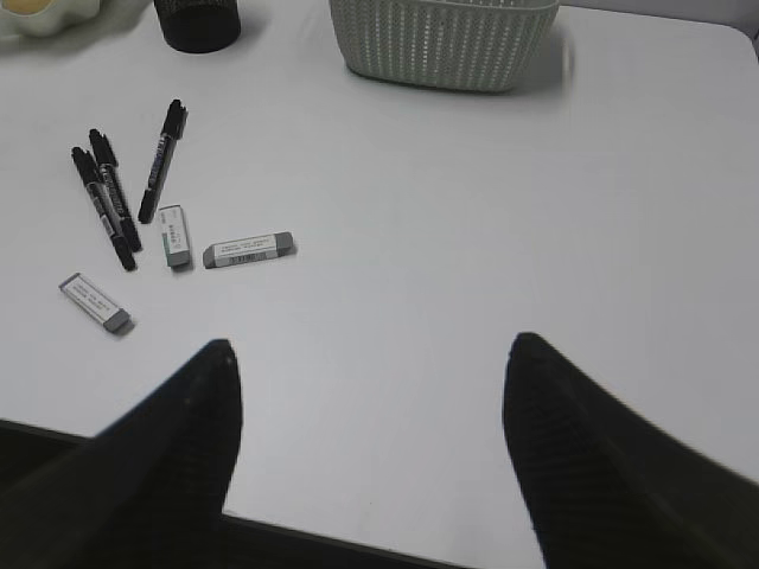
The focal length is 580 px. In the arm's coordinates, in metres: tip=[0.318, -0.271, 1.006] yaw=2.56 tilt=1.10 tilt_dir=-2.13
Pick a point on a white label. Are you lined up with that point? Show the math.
White label: pixel (77, 289)
Spot straight below the gripper: below the picture
Offset right in the picture ≈ -0.196 m
Offset up in the picture ≈ 0.173 m
Picture right, in the arm's axes = (cos(yaw), sin(yaw)) = (cos(2.56), sin(2.56)) = (-0.836, 0.549)
Picture up, in the arm's axes = (-sin(yaw), cos(yaw)) = (-0.549, -0.836)
Move = offset right × picture right + offset up × picture up = -0.196 × (-0.836, 0.549) + 0.173 × (-0.549, -0.836) = (0.069, -0.252) m
New position = tip + move = (0.318, -0.271) + (0.069, -0.252) = (0.387, -0.523) m
Length of the move = √(0.069² + (-0.252)²) = 0.261 m
Lined up (within 0.02 m)? 0.261 ≥ 0.02, so no
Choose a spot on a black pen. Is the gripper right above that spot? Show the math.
Black pen: pixel (174, 117)
Spot straight below the gripper: below the picture
Offset right in the picture ≈ -0.168 m
Offset up in the picture ≈ 0.349 m
Picture right, in the arm's axes = (cos(yaw), sin(yaw)) = (cos(2.56), sin(2.56)) = (-0.836, 0.549)
Picture up, in the arm's axes = (-sin(yaw), cos(yaw)) = (-0.549, -0.836)
Move = offset right × picture right + offset up × picture up = -0.168 × (-0.836, 0.549) + 0.349 × (-0.549, -0.836) = (-0.051, -0.384) m
New position = tip + move = (0.318, -0.271) + (-0.051, -0.384) = (0.267, -0.655) m
Length of the move = √((-0.051)² + (-0.384)²) = 0.387 m
Lined up (within 0.02 m)? 0.387 ≥ 0.02, so no
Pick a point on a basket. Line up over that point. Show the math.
Basket: pixel (446, 44)
Spot straight below the gripper: below the picture
Offset right in the picture ≈ 0.062 m
Offset up in the picture ≈ 0.397 m
Picture right, in the arm's axes = (cos(yaw), sin(yaw)) = (cos(2.56), sin(2.56)) = (-0.836, 0.549)
Picture up, in the arm's axes = (-sin(yaw), cos(yaw)) = (-0.549, -0.836)
Move = offset right × picture right + offset up × picture up = 0.062 × (-0.836, 0.549) + 0.397 × (-0.549, -0.836) = (-0.270, -0.298) m
New position = tip + move = (0.318, -0.271) + (-0.270, -0.298) = (0.048, -0.569) m
Length of the move = √((-0.270)² + (-0.298)²) = 0.402 m
Lined up before the move (within 0.02 m)? 0.402 ≥ 0.02, so no
